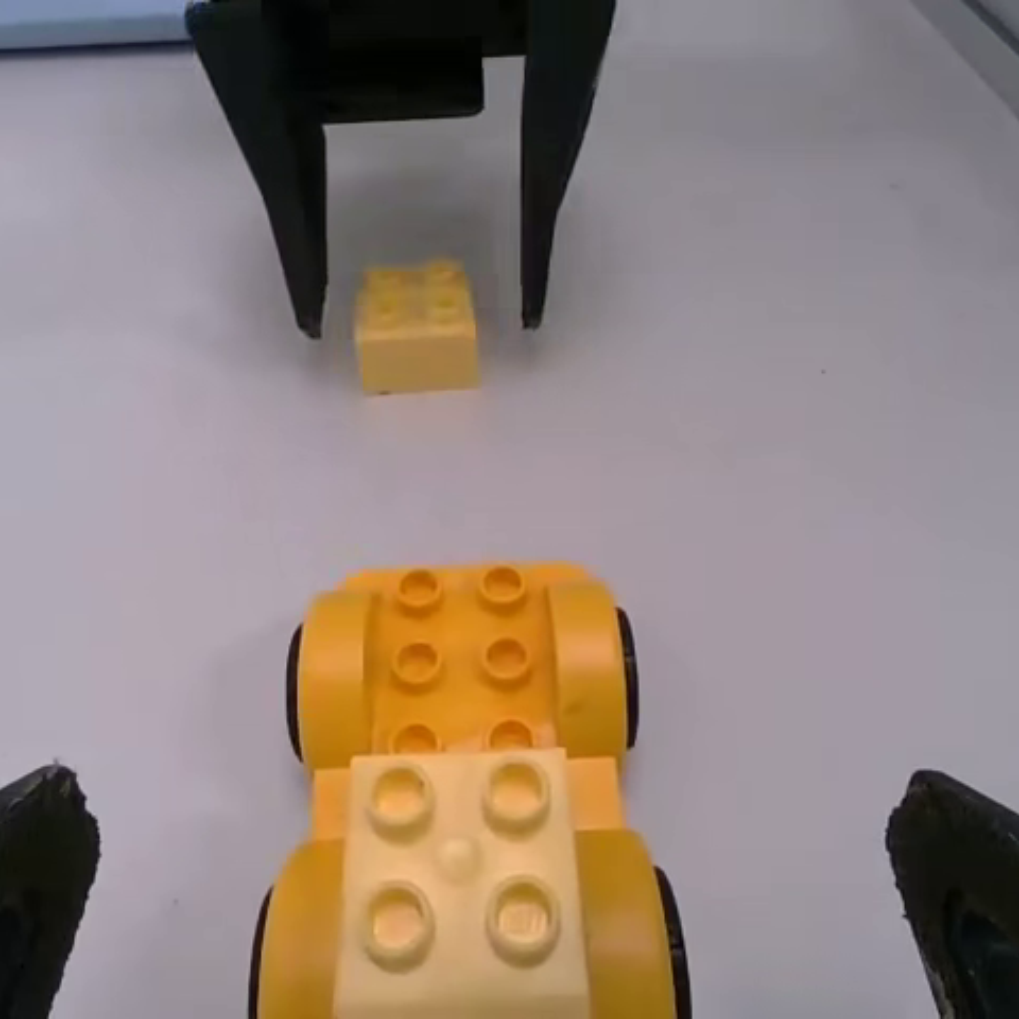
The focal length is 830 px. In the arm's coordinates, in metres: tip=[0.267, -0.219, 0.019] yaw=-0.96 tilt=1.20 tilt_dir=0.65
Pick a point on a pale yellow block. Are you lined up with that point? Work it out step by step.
Pale yellow block: pixel (461, 894)
Where the gripper would land if lowered vertically: (501, 879)
Offset right in the image: about -0.005 m
Offset up in the image: about -0.002 m
Image right, in the arm's axes = (cos(yaw), sin(yaw)) = (cos(-0.96), sin(-0.96)) = (0.574, -0.819)
Image up, in the arm's axes = (-sin(yaw), cos(yaw)) = (0.819, 0.574)
Move = offset right * image right + offset up * image up = -0.005 * (0.574, -0.819) + (-0.002) * (0.819, 0.574) = (-0.005, 0.003) m
Target = tip + move = (0.267, -0.219) + (-0.005, 0.003) = (0.262, -0.216) m
Length of the move = sqrt((-0.005)^2 + 0.003^2) = 0.006 m
Lined up (within 0.02 m)? 0.006 < 0.02, so yes
